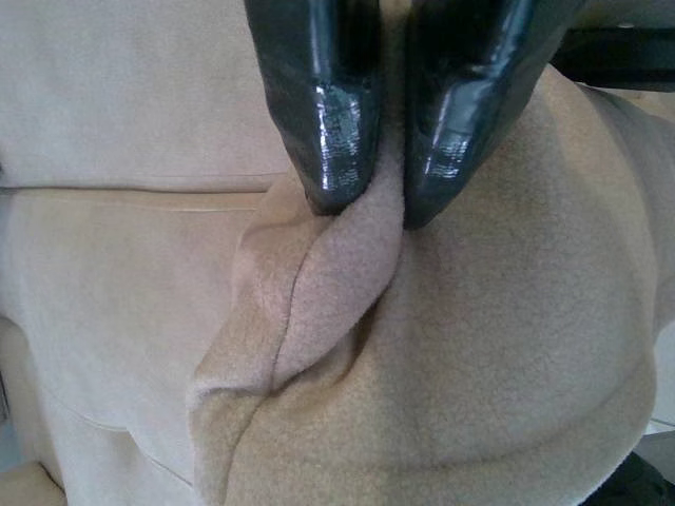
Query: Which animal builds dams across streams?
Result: Beavers build dams across streams.
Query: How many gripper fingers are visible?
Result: There are two gripper fingers visible.
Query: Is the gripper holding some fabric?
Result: Yes, a fold of fabric is pinched in the gripper.
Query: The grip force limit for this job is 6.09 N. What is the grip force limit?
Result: The grip force limit is 6.09 N.
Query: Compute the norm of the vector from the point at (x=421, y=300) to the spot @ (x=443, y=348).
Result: ~1.1 centimetres
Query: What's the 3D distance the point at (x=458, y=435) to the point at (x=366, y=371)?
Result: ~2.3 centimetres
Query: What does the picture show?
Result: A gripper with shiny black fingers pinches a fold of soft tan fabric in front of a beige, couch-like upholstered surface.
